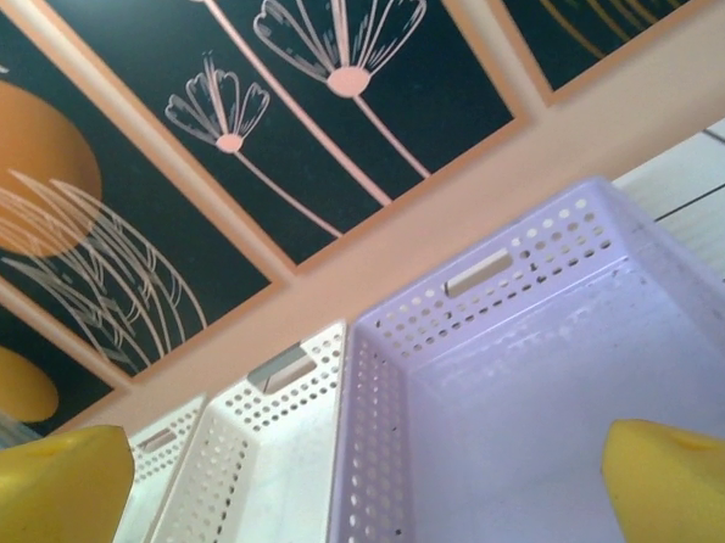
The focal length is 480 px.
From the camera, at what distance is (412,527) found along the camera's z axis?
0.35 meters

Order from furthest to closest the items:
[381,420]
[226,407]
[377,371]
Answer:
[226,407], [377,371], [381,420]

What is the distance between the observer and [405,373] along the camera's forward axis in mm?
485

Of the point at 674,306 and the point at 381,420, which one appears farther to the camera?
the point at 381,420

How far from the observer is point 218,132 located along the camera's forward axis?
0.53 meters

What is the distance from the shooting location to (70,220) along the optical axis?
0.60 meters

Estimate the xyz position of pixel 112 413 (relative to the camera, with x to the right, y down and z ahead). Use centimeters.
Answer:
(-41.2, 23.4, 78.3)

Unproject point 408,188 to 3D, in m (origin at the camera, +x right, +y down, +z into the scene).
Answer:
(0.052, -0.095, 0.547)

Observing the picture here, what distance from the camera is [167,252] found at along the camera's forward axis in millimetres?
613

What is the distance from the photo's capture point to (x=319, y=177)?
0.55 metres

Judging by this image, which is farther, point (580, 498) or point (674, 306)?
point (674, 306)

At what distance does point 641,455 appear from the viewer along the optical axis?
0.08 meters

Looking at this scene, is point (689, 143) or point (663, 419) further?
point (689, 143)

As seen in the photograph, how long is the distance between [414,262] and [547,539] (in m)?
0.36

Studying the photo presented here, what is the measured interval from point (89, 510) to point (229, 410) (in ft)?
1.65

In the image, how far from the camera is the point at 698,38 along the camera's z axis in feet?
1.48

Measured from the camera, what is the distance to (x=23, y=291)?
2.174ft

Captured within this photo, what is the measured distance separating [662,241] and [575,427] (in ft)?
0.44

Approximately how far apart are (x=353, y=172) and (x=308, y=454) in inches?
12.13

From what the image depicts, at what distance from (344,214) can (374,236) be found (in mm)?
46

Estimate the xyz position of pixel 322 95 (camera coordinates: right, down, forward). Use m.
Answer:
(-0.042, -0.184, 0.500)

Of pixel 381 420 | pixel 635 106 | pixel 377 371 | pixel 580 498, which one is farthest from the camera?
pixel 635 106

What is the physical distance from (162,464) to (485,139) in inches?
23.13
